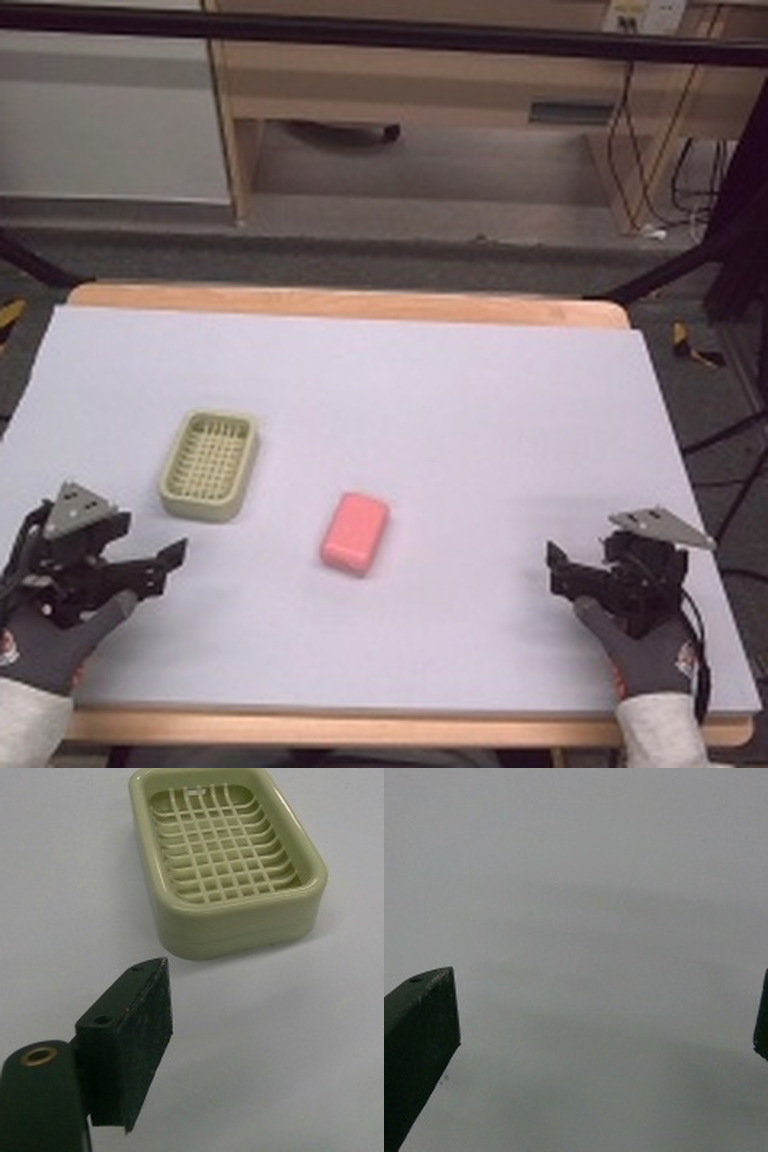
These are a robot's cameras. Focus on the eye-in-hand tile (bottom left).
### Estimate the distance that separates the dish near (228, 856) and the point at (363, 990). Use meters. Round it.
0.10 m

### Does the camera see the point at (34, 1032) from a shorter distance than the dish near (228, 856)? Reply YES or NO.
YES

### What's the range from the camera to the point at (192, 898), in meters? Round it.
0.17 m

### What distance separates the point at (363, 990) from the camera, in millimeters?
159 mm

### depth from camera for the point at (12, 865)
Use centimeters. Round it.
21 cm

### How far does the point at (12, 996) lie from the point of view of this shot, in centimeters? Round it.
17 cm

